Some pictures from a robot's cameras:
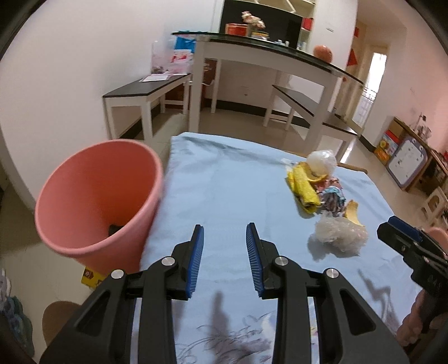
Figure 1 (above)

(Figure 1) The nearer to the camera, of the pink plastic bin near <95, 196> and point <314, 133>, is the pink plastic bin near <95, 196>.
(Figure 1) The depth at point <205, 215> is 23 cm.
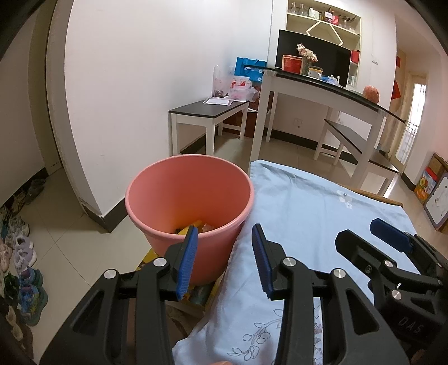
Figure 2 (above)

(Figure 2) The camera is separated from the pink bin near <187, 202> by 42 cm.
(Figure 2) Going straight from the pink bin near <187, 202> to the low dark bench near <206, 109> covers 82 cm.
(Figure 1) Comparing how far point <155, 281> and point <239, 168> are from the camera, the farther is point <239, 168>.
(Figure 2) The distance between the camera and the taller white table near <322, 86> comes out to 59 cm.
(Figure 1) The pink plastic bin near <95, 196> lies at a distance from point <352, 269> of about 49 cm.
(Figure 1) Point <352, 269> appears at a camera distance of 18 cm.
